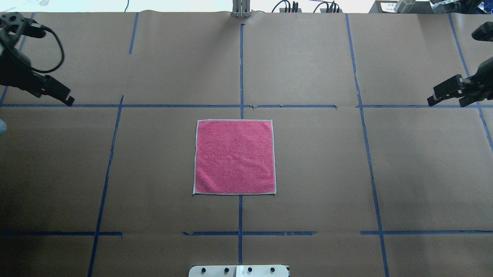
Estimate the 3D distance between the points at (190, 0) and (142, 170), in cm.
81.4
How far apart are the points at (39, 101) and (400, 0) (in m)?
1.40
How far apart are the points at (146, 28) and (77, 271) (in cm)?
81.4
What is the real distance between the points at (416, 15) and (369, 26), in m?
0.20
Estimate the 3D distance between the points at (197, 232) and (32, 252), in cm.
44.7
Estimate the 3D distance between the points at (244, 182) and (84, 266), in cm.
48.3
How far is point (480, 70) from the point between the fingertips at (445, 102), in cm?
12.6
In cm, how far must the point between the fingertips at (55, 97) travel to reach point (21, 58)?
14.2
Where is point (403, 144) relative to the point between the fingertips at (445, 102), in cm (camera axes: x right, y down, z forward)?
1.9, 10.5, 20.6
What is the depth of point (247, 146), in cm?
84.5
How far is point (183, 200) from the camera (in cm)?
78.9
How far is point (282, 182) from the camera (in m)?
0.81
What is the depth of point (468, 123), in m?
0.89
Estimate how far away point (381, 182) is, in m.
0.81
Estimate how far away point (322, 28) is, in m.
1.02
